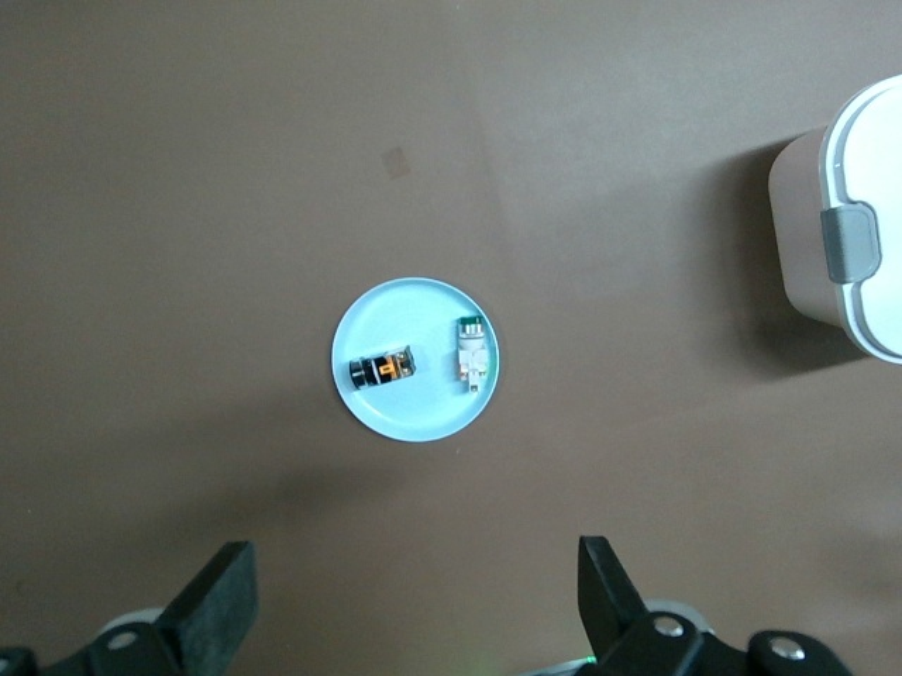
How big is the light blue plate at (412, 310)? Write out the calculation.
True size ~ 18.4 cm
Edge pixels: (333, 359), (498, 359)
Size in the image = 498 - 333 = 165 px
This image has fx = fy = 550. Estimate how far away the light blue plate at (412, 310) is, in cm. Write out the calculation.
Distance from the camera = focal length * true size / size in the image = 550 * 18.4 / 165 = 61.3 cm
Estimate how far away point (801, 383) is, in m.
0.62
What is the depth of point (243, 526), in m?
0.65
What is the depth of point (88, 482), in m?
0.65
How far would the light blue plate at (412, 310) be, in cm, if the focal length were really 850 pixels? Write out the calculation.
Distance from the camera = focal length * true size / size in the image = 850 * 18.4 / 165 = 94.8 cm
